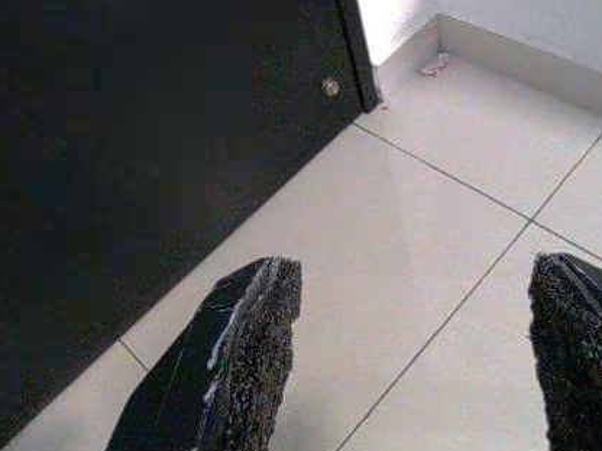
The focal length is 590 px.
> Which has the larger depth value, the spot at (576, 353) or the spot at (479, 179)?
The spot at (479, 179).
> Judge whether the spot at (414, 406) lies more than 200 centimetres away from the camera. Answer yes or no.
No.
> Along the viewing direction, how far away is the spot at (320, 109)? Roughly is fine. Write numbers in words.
One hundred five centimetres.
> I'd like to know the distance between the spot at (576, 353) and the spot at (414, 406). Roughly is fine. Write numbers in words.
Seventy-nine centimetres.
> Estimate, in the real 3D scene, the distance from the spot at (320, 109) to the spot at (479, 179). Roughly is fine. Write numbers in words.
Thirty-one centimetres.
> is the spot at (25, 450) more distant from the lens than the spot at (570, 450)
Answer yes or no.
Yes.
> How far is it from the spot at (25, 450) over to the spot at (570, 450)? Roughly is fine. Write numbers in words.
One hundred two centimetres.
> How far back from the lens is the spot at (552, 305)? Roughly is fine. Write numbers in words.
Nine centimetres.
